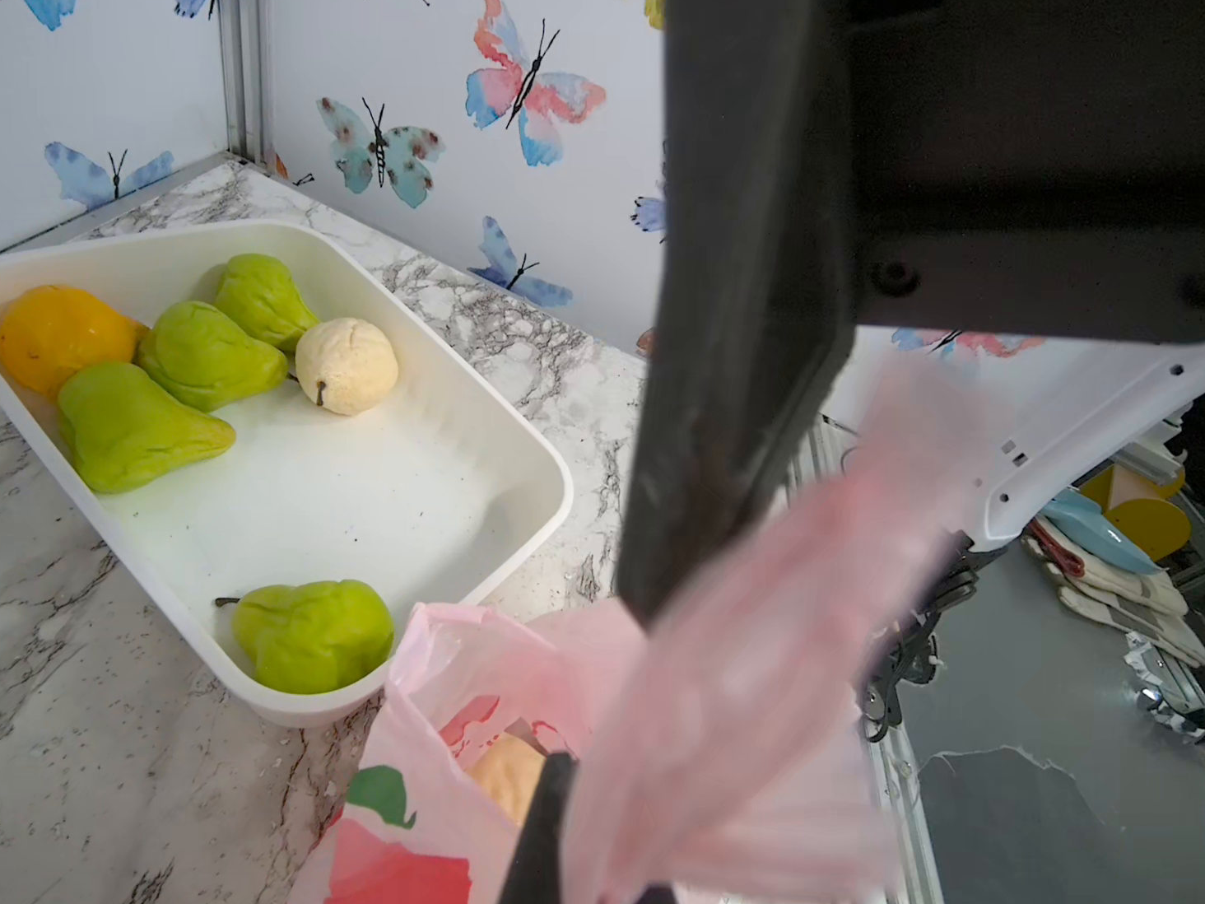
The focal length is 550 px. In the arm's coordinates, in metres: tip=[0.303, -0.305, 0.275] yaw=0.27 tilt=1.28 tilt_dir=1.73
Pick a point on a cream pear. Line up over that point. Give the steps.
Cream pear: at (346, 366)
Spot straight below the gripper: below the picture
Error right in the picture ≈ -0.111 m
Error up in the picture ≈ 0.304 m
Picture right, in the arm's axes = (cos(yaw), sin(yaw)) = (cos(0.27), sin(0.27)) = (0.964, 0.267)
Picture up, in the arm's axes = (-sin(yaw), cos(yaw)) = (-0.267, 0.964)
Move = error right × picture right + error up × picture up = -0.111 × (0.964, 0.267) + 0.304 × (-0.267, 0.964) = (-0.188, 0.263) m
New position = tip + move = (0.303, -0.305) + (-0.188, 0.263) = (0.115, -0.042) m
Distance to move = √((-0.188)² + 0.263²) = 0.323 m
Lined up before moving (within 0.02 m)? 0.323 ≥ 0.02, so no
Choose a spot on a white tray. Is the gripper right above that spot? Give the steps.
White tray: at (461, 435)
Spot straight below the gripper: below the picture
Error right in the picture ≈ -0.018 m
Error up in the picture ≈ 0.305 m
Picture right, in the arm's axes = (cos(yaw), sin(yaw)) = (cos(0.27), sin(0.27)) = (0.964, 0.267)
Picture up, in the arm's axes = (-sin(yaw), cos(yaw)) = (-0.267, 0.964)
Move = error right × picture right + error up × picture up = -0.018 × (0.964, 0.267) + 0.305 × (-0.267, 0.964) = (-0.099, 0.289) m
New position = tip + move = (0.303, -0.305) + (-0.099, 0.289) = (0.204, -0.016) m
Distance to move = √((-0.099)² + 0.289²) = 0.305 m
Lined up (within 0.02 m)? 0.305 ≥ 0.02, so no
